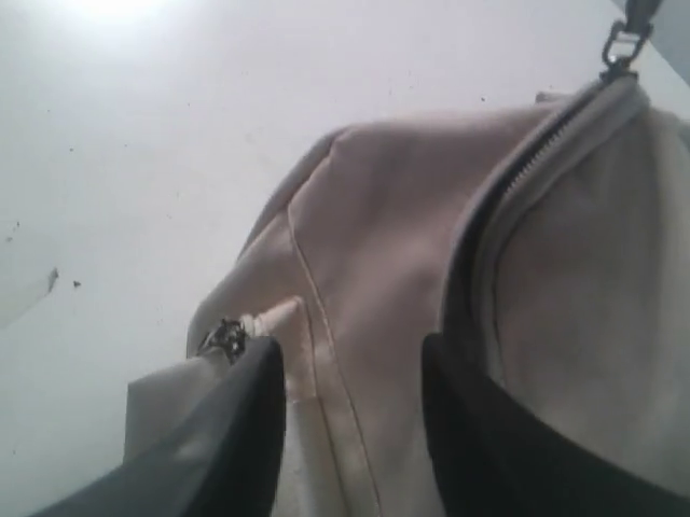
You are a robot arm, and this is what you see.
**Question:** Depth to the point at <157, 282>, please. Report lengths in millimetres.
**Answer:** ~361 mm.

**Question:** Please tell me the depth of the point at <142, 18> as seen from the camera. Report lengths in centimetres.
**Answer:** ~49.1 cm.

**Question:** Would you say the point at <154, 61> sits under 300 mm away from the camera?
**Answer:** No.

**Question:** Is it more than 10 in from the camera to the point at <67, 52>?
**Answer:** Yes.

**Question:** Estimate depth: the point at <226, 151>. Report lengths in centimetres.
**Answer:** ~43.3 cm.

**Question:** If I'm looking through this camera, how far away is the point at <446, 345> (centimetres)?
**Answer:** ~11.0 cm.

